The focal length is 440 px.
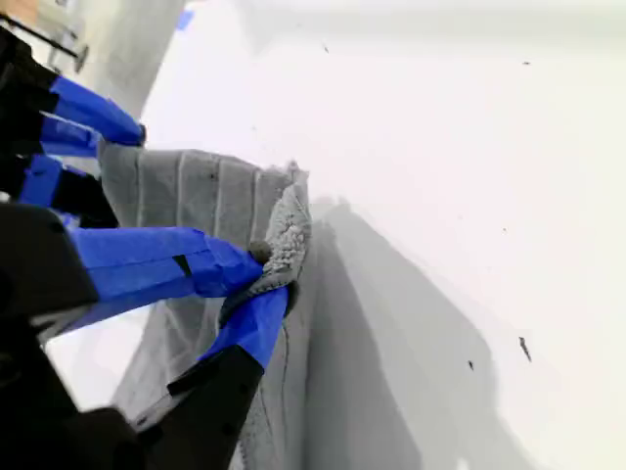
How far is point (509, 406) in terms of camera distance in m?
0.169

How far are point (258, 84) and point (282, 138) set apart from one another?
0.065m

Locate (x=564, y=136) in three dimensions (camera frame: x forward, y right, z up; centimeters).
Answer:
(17.6, 9.8, 3.9)

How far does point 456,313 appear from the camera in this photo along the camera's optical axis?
7.52 inches

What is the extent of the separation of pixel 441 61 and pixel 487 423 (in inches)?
6.66

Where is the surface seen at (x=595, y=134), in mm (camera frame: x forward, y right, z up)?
(168, 106, 38)

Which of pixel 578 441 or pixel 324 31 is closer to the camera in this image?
pixel 578 441

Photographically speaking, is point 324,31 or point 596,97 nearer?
point 596,97

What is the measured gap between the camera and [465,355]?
184 millimetres

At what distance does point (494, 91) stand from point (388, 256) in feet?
0.294

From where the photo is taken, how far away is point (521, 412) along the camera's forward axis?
165 mm

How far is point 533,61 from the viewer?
19.1 centimetres

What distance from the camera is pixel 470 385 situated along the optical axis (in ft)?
0.591

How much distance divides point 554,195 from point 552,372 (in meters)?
0.067

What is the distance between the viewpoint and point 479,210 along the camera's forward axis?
19.4 centimetres

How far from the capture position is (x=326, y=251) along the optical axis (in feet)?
0.822

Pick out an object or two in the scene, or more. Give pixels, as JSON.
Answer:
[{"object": "towel", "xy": [196, 192]}]
